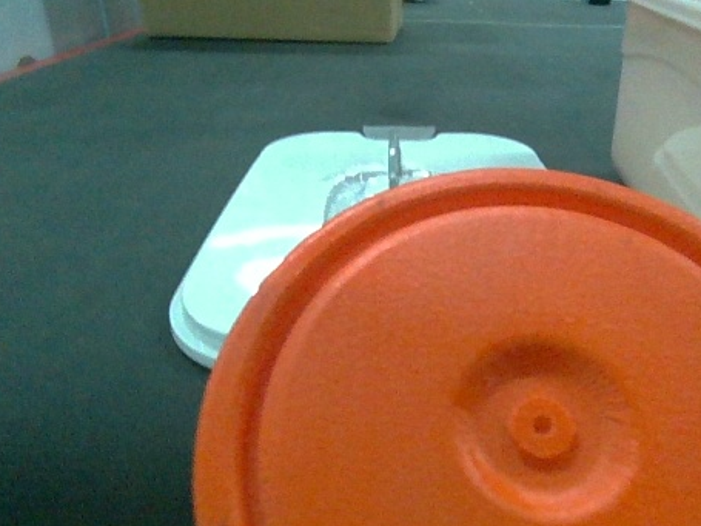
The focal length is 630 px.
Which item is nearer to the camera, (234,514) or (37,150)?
(234,514)

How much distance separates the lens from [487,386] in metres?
0.069

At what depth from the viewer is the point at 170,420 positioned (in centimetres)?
27.4

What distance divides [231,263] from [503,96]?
1.817ft

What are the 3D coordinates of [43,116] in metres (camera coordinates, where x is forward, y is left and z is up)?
(0.723, 0.335, 0.160)

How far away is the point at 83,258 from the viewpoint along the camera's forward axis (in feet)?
1.335

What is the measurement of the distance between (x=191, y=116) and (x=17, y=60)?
0.462 meters

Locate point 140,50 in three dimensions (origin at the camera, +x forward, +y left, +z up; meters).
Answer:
(1.132, 0.360, 0.367)

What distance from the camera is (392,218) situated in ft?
0.234

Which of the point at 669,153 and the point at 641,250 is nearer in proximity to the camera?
the point at 641,250

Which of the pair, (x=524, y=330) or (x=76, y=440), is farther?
(x=76, y=440)

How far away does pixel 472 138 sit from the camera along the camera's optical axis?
55.8cm

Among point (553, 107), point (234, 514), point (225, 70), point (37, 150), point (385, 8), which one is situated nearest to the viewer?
point (234, 514)

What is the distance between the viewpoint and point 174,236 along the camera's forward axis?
0.434 metres

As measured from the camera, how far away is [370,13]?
114.8 centimetres

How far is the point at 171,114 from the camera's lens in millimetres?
719

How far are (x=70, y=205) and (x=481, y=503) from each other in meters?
0.480

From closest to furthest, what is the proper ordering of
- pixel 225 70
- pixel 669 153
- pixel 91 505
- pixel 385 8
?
pixel 91 505 < pixel 669 153 < pixel 225 70 < pixel 385 8

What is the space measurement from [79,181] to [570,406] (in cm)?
53.3

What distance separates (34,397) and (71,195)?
0.253 metres

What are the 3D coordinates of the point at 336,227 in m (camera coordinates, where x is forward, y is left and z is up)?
(0.071, 0.001, 0.004)

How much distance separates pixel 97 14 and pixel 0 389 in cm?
115.0

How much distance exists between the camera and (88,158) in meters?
0.589
